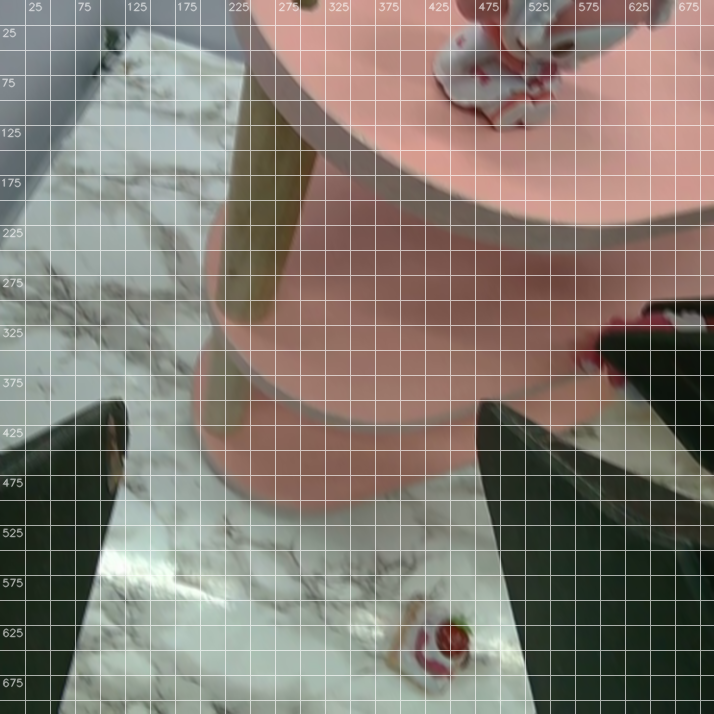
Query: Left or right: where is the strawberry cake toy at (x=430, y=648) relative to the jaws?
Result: Right
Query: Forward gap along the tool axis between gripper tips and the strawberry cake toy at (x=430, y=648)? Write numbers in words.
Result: Two centimetres
